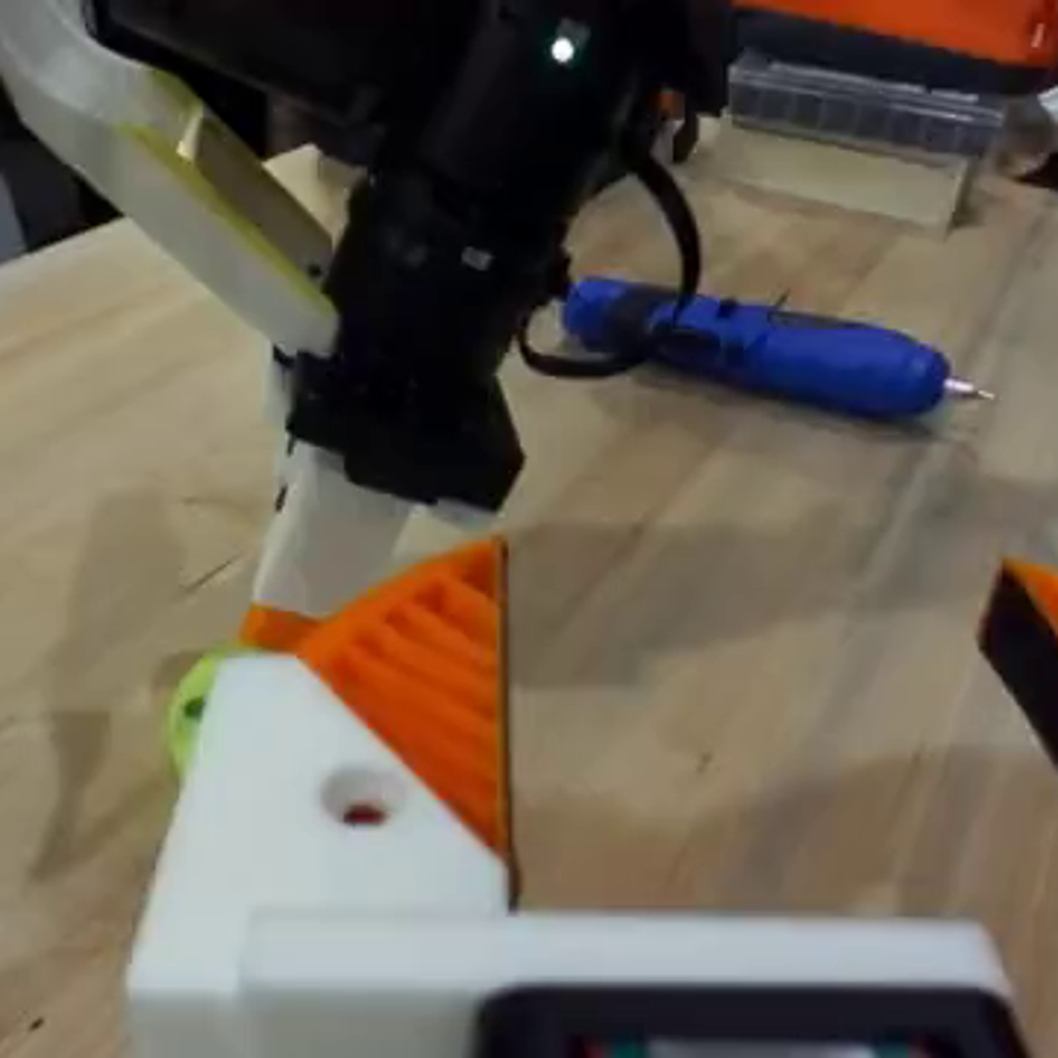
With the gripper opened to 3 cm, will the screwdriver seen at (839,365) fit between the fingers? Nope.
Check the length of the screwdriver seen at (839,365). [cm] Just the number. 23.6
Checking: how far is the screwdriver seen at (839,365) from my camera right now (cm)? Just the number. 54.9
